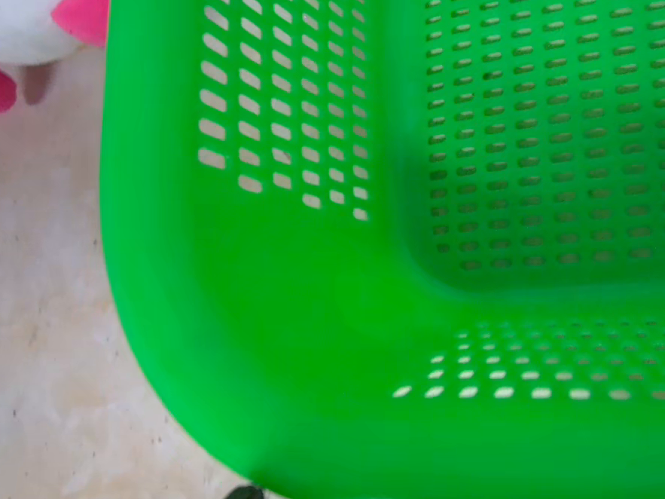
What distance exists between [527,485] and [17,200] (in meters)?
0.319

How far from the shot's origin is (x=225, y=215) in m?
0.146

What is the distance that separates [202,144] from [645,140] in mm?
141

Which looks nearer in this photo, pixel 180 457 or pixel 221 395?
pixel 221 395

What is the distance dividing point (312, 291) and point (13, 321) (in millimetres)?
222

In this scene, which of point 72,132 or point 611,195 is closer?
point 611,195

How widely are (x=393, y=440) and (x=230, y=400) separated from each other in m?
0.038

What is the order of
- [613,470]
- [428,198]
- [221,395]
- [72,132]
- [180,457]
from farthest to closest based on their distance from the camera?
1. [72,132]
2. [180,457]
3. [428,198]
4. [221,395]
5. [613,470]

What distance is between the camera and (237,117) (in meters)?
0.154

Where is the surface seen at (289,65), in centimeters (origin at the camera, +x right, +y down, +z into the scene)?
(-1.2, -5.6, 17.2)

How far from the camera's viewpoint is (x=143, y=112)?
0.462 feet

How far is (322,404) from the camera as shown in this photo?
0.110 metres

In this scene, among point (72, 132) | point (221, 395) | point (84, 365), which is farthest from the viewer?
point (72, 132)

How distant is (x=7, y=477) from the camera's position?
0.951 ft

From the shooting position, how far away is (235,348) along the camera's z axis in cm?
12.4

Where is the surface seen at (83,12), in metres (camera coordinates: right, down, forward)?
(-0.103, -0.095, 0.241)

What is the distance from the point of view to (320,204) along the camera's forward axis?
17.1 centimetres

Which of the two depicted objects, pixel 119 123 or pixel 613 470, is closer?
pixel 613 470

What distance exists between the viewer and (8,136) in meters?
0.334

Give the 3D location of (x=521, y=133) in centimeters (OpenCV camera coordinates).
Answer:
(7.1, -4.0, 17.8)

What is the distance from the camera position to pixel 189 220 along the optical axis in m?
0.138

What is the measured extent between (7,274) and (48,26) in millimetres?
134

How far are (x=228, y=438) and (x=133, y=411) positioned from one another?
16.5 centimetres
